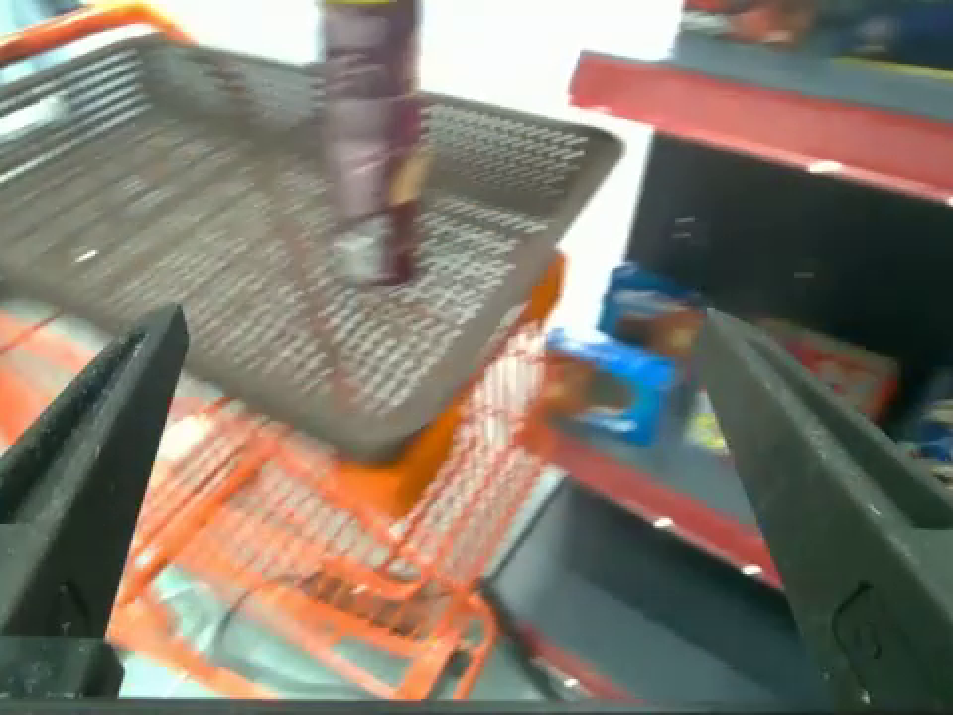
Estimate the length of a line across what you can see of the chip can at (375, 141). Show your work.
Real size ≈ 5.7 cm
Opposite edges: (325, 144), (420, 139)
Size in the image = sqrt((420 - 325)^2 + (144 - 139)^2) = 95 px
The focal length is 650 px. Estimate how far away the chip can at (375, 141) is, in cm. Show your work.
Distance = focal length * real size / size in the image = 650 * 5.7 / 95 = 39.0 cm
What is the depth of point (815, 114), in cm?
40.5
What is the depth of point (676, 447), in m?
0.726
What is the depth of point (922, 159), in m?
0.387
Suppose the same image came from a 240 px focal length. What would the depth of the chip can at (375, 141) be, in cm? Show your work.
Distance = focal length * real size / size in the image = 240 * 5.7 / 95 = 14.4 cm
